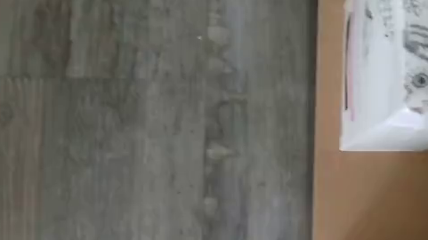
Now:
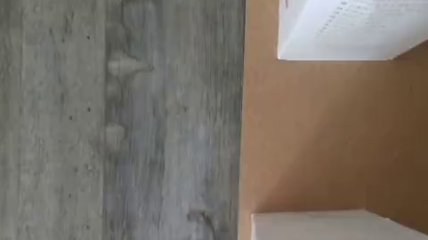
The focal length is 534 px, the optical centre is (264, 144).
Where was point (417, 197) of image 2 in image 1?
out of view
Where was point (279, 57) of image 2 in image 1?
[342, 149]
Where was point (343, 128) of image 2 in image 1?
[390, 202]
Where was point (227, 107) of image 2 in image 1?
[295, 183]
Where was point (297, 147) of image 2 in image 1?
[356, 216]
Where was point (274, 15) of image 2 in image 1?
[337, 119]
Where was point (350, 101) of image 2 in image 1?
[394, 182]
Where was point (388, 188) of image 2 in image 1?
out of view
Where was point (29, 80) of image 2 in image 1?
[149, 164]
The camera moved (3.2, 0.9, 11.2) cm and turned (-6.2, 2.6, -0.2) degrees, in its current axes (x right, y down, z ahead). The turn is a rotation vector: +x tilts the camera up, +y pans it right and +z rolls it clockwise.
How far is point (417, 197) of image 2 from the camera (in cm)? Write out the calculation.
Match in image 1: out of view, so can't triangulate
Depth by eye ≈ 30.6 cm
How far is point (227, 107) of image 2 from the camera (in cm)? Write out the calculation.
Match in image 1: (295, 183)
Lens distortion: small
With the camera's turn undone = (295, 183) rotated by (6.2, -2.6, 0.2) degrees = (271, 125)
Parallax in x = 271 − 227 = 44 px
Pixels from centre = 271 − 264 = 7 px
Depth = (focal length × move right − pixels from centre × move ahead) ÷ parallax = (534 × 3.2 − 7 × 11.2) ÷ 44 = (1708.8 − 78.4) ÷ 44 = 1630.4 ÷ 44 = 37.1 cm
